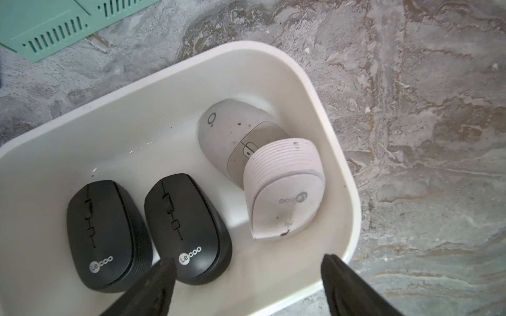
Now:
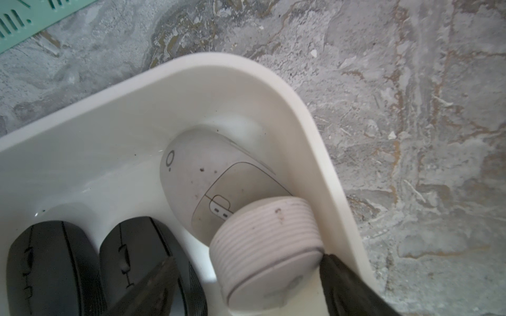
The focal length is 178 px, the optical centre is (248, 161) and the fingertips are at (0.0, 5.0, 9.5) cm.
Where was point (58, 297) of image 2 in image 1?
[115, 235]
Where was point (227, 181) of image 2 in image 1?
[257, 133]
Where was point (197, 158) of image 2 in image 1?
[236, 116]
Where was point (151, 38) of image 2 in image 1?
[182, 39]
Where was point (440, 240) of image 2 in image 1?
[407, 187]
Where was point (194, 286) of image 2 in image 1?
[223, 229]
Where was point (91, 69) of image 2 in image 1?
[133, 63]
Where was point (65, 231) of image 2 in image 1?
[116, 187]
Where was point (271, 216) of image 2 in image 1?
[291, 146]
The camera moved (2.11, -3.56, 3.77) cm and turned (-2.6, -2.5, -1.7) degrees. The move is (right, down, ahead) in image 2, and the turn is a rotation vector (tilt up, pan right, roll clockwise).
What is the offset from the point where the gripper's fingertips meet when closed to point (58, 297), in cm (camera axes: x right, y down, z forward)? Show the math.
In image 1: (115, 235)
Lens distortion: small
Without the rotation = (115, 235) rotated by (2.6, 2.5, 1.7) degrees = (127, 220)
Parallax in y = 220 - 297 = -77 px
Pixels from centre = 220 - 161 = 59 px
Depth = (focal length * move down - pixels from centre * move ahead) / parallax = (178 * (-3.56) - 59 * 3.77) / (-77) = (-633.68 - 222.43) / (-77) = -856.11 / (-77) = 11.1 cm
Right of the camera: about -12.0 cm
Down from the camera: about 8.0 cm
From the fingertips = (right, down, depth) - fingertips = (-12.0, 8.0, 11.1) - (0.0, 5.0, 9.5) = (-12.0, 3.0, 1.6) cm
Between the fingers? no
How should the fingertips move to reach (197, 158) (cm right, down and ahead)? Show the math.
In image 1: (236, 116)
Lens distortion: small, but non-square pixels can throw off triangulation
Depth: about 10.6 cm
Right of the camera = (x - centre x) * depth / focal length = (197 - 248) * 10.6 / 178 = -3.0 cm
Down from the camera = (y - centre y) * depth / focal length = (158 - 161) * 10.6 / 178 = -0.2 cm
From the fingertips = (right, down, depth) - fingertips = (-3.0, -0.2, 10.6) - (0.0, 5.0, 9.5) = (-3.0, -5.2, 1.1) cm
Between the fingers? no
